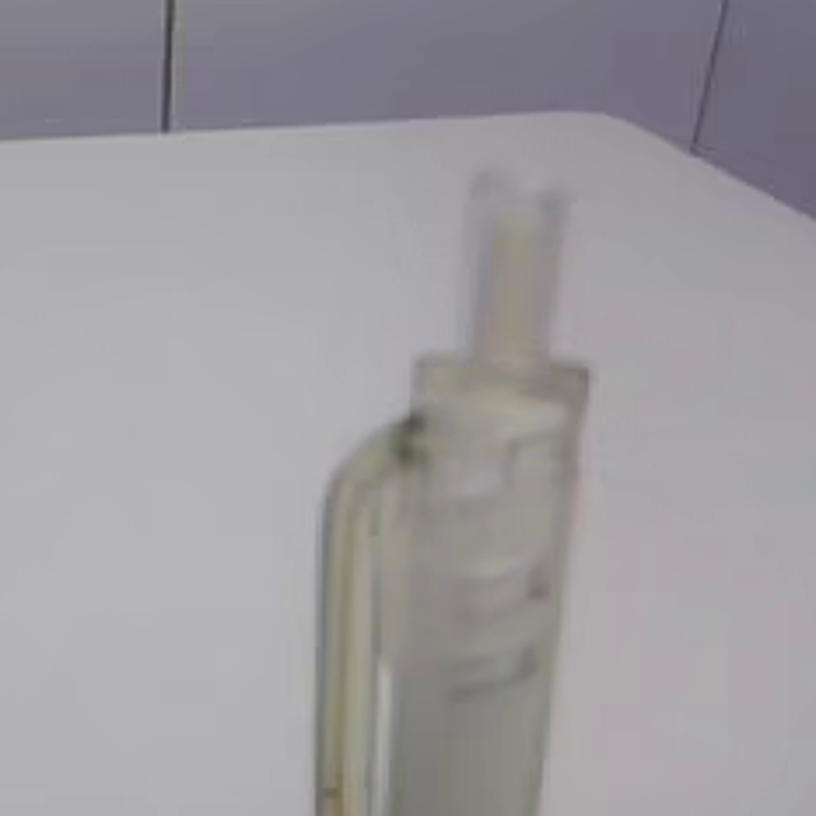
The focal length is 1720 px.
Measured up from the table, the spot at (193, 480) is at 0 mm.
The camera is 274 mm above the table.
